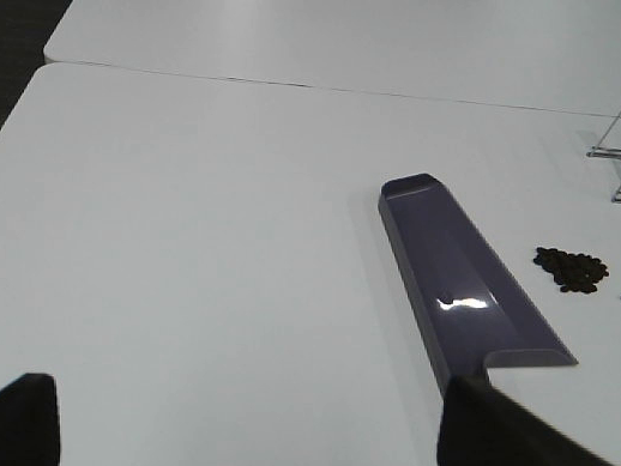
**Does the TCP fall short of the dustpan after 14 centimetres along its heading?
A) No
B) Yes**
B) Yes

**Should the end effector go left or right so it's aligned with the dustpan?
A) right
B) left**
A) right

